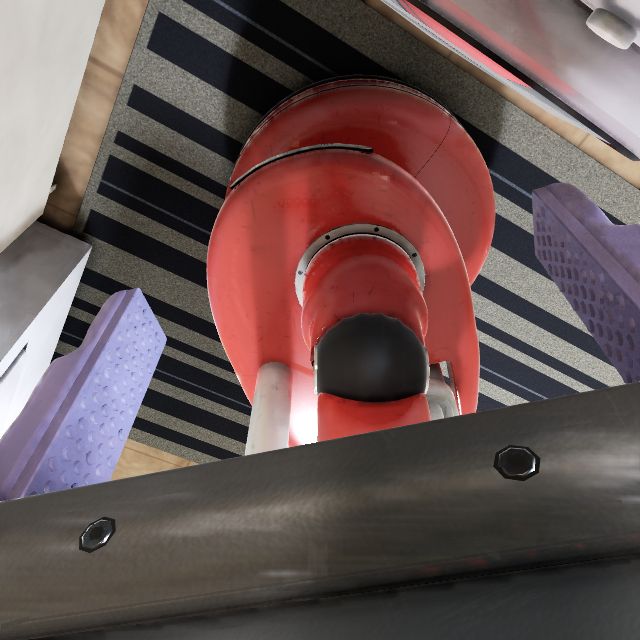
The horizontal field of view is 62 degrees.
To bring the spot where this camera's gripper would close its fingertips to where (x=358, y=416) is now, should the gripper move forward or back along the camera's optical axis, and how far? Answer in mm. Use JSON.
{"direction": "forward", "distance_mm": 310}

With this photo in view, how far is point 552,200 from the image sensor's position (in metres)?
0.130

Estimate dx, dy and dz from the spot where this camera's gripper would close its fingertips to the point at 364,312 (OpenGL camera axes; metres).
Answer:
(0.044, -0.006, -0.414)

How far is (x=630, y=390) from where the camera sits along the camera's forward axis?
61mm

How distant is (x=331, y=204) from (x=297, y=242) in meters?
0.064

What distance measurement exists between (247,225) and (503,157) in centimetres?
58.5

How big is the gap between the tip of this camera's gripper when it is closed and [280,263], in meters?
0.525

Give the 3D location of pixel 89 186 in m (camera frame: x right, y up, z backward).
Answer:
(-0.445, 0.258, -1.026)

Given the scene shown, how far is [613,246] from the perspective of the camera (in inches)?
4.17

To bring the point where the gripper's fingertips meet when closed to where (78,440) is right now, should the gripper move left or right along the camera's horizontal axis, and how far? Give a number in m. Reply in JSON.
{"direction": "left", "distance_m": 0.055}

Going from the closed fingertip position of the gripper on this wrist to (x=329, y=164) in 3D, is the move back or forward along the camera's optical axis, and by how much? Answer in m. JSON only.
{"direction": "forward", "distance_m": 0.456}

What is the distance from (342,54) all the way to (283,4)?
12.1cm

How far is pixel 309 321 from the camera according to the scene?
59.1 cm

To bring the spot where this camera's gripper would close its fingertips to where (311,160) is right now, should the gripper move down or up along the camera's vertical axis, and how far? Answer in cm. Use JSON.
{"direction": "up", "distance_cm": 16.8}

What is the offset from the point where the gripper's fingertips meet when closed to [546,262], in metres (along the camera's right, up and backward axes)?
(0.055, 0.001, 0.013)

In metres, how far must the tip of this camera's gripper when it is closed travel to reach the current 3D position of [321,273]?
0.450

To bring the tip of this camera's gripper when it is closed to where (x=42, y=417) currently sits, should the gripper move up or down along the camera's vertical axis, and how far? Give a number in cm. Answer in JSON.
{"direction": "down", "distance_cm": 3.4}

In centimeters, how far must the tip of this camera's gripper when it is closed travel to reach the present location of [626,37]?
11.8

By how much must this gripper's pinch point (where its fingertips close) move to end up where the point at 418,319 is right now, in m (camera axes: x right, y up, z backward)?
(0.102, -0.013, -0.420)

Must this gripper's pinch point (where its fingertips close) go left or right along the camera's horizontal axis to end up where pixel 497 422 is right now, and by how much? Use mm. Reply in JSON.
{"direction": "right", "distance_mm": 17}
